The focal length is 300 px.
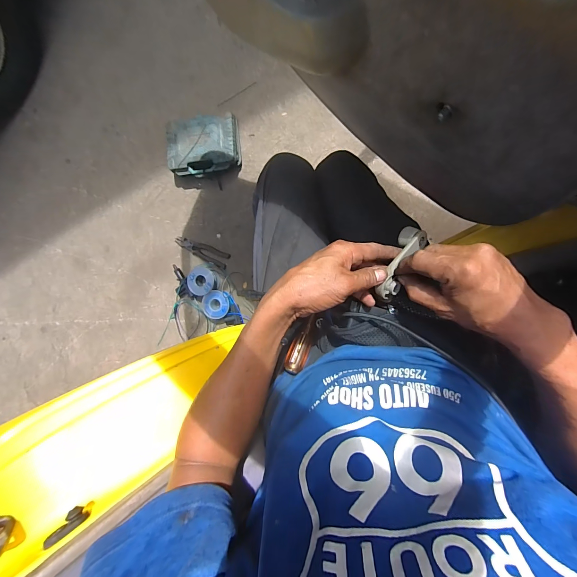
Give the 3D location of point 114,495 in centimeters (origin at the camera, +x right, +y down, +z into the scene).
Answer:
(-22.3, 26.5, 38.0)

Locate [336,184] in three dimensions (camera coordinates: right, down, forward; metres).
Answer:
(0.088, -0.190, 0.542)

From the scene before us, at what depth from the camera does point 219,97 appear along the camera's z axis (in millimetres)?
1024

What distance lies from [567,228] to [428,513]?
521 millimetres

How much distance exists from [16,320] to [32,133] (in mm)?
759

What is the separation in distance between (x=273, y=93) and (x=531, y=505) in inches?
45.09

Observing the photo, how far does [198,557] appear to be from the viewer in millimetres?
213

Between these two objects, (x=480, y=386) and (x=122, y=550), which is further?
(x=480, y=386)

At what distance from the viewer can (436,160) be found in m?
0.49

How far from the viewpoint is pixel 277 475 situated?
270 mm

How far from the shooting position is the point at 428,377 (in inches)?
12.66

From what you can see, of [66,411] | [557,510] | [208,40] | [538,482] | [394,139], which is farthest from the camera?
[208,40]

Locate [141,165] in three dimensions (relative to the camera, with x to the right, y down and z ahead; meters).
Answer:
(-0.531, -0.446, 1.071)

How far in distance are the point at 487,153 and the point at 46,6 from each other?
1.54 metres

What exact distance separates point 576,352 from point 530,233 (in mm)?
359

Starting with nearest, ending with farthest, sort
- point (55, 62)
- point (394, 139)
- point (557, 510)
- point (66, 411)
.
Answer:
point (557, 510)
point (66, 411)
point (394, 139)
point (55, 62)

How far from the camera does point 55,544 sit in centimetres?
32.3

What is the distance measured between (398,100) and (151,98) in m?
0.98

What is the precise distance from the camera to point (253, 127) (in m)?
1.01

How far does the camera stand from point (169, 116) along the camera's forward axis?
104.2 cm

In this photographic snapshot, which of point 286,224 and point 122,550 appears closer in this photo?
point 122,550

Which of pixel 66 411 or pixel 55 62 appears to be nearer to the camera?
pixel 66 411

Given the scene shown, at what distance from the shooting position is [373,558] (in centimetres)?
19.3
